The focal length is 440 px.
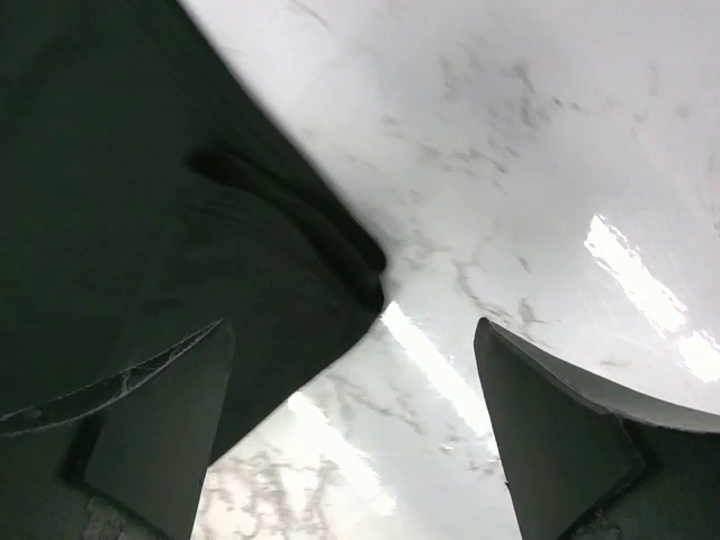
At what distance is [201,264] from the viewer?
24.1cm

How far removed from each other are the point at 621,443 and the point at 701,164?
137 millimetres

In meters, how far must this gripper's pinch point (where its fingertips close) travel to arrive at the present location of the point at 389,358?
0.075

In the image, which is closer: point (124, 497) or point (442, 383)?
point (124, 497)

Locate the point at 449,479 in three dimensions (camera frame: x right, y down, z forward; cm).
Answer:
(4.7, 10.7, 22.4)

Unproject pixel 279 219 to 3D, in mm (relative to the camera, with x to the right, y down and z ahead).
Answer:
(-38, -25, 214)

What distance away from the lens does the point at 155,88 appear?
226mm

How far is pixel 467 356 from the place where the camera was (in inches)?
8.03

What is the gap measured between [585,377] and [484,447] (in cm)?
13.4

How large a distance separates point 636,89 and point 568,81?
2.3 cm

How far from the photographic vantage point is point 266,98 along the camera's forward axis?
0.207 m

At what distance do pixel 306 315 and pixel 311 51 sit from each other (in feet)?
0.405

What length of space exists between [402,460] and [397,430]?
1.8cm

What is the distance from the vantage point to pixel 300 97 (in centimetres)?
20.1

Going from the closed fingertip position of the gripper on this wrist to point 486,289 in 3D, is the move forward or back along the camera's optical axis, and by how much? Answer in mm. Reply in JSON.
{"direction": "forward", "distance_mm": 44}

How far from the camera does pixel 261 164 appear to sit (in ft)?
0.698

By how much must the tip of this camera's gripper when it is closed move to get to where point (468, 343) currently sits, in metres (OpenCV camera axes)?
(0.053, 0.013, 0.053)

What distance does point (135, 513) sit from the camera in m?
0.086

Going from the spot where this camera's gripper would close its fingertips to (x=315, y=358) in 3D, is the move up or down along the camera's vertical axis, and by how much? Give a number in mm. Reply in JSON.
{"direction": "down", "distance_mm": 24}

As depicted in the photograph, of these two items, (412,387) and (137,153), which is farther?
(137,153)

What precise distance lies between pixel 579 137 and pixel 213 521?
12.34 inches

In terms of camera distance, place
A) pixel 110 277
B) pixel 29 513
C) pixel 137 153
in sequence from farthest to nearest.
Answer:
pixel 110 277, pixel 137 153, pixel 29 513

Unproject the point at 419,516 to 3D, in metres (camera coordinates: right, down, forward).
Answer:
(0.033, 0.133, 0.236)

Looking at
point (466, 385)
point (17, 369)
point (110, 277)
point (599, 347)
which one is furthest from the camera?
point (17, 369)

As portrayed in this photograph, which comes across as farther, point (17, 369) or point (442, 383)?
point (17, 369)

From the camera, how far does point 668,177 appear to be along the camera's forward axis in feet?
0.525

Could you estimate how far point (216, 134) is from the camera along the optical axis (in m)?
0.219
